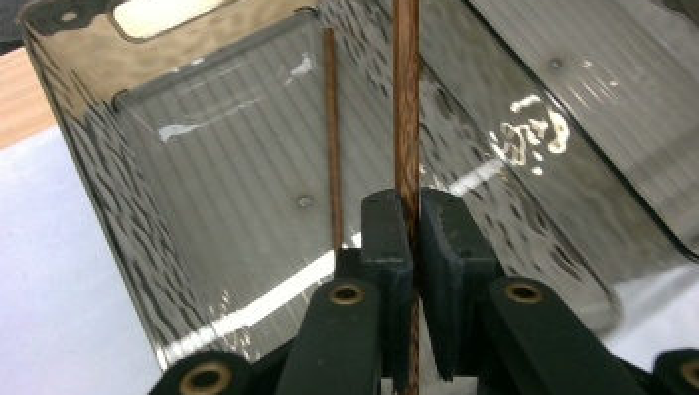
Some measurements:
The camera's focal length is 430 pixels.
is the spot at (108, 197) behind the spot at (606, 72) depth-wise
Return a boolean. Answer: false
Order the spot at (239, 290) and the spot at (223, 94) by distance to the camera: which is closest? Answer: the spot at (239, 290)
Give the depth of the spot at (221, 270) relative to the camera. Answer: 24.3 cm
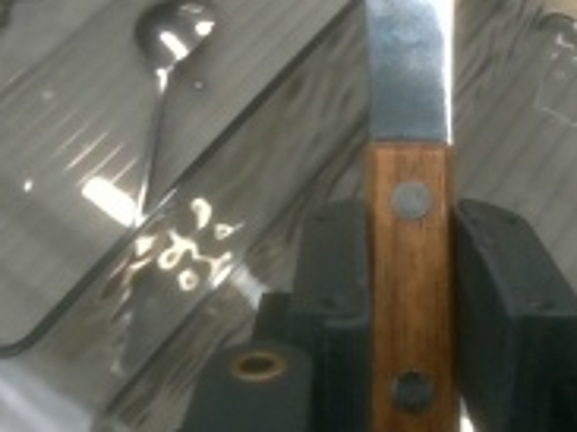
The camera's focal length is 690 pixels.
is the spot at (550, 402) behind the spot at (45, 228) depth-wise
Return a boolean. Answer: false
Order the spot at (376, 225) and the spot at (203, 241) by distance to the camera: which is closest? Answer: the spot at (376, 225)
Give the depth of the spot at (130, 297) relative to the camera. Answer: 20.2 cm
